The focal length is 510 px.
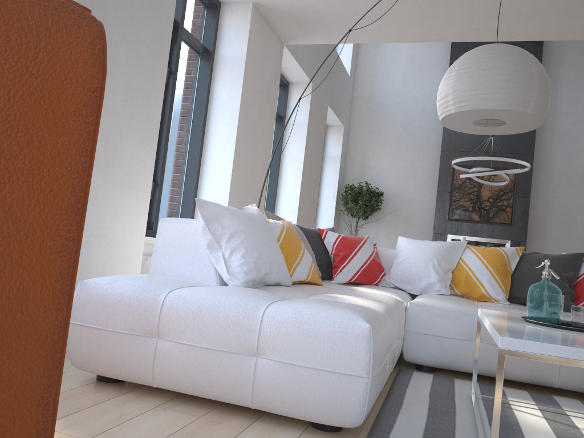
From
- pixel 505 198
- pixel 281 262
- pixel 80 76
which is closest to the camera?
pixel 80 76

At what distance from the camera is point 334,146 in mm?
9357

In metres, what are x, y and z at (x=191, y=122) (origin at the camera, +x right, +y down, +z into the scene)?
(-0.98, -0.94, 4.97)

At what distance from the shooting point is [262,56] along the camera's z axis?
5321 mm

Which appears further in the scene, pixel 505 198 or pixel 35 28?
pixel 505 198

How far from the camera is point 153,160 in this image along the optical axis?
11.7ft

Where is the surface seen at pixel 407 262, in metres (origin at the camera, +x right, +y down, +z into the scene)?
(0.84, 0.31, 3.66)

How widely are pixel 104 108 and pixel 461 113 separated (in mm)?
2069

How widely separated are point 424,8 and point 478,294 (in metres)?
2.79

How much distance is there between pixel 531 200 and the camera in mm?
8703

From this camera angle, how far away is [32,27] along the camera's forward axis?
0.34 meters

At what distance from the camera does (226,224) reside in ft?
8.01

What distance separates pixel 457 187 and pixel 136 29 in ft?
22.1

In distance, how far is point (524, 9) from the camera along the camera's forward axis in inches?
178

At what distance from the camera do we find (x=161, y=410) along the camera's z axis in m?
1.82

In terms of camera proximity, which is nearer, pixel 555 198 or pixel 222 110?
pixel 222 110

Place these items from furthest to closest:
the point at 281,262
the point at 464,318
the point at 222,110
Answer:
the point at 222,110
the point at 464,318
the point at 281,262

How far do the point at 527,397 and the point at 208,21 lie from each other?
428cm

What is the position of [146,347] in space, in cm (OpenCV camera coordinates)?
(-56, 49, 195)

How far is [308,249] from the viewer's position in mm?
3332

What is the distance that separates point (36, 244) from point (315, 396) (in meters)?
1.53

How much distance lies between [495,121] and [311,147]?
14.5 feet

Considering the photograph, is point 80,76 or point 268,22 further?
point 268,22
